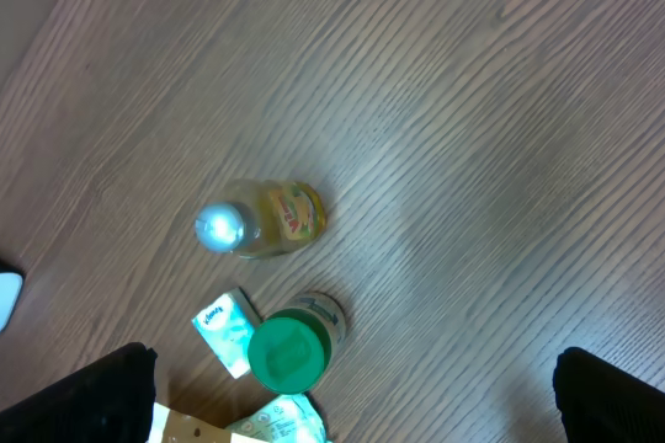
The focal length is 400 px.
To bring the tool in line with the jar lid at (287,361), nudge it left.
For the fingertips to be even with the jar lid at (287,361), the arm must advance 17.5 cm.
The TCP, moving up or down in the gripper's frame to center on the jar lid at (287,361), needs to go 16.8 cm down.
